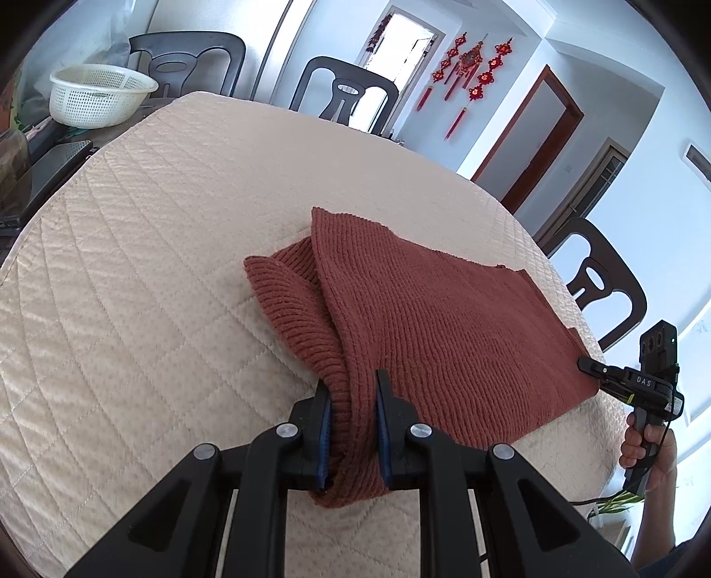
Query: I'd like the distance from the camera to point (403, 522). Tell me briefly.
Result: The distance between the lens and point (403, 522) is 4.1 inches.
Query: Which is closer to where the photo was taken from, point (466, 103) or point (552, 226)? Tell me briefly.
Result: Comparing point (466, 103) with point (552, 226), the nearer to the camera is point (466, 103).
Query: From where the camera stands, is point (288, 452) or point (295, 224) closer? Tell me briefly.
Result: In the depth comparison of point (288, 452) and point (295, 224), the closer one is point (288, 452).
Query: Of the two, point (364, 272) and point (563, 176), which one is farther back? Tell me briefly.
Result: Measured from the camera, the farther of point (364, 272) and point (563, 176) is point (563, 176).
Query: Could you tell me how far apart point (466, 103) and point (364, 272) really are? Tell me briefly.
Result: Point (466, 103) and point (364, 272) sit about 115.6 inches from each other.
